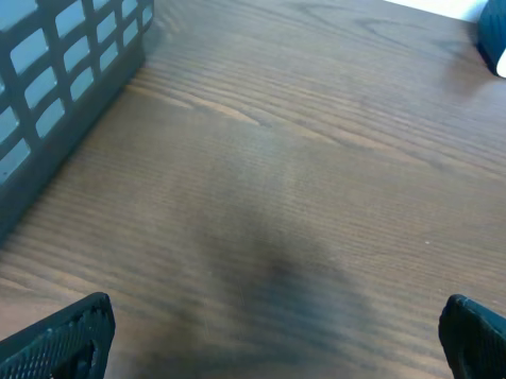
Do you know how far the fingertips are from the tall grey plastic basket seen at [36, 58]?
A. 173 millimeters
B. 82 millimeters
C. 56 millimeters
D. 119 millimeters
A
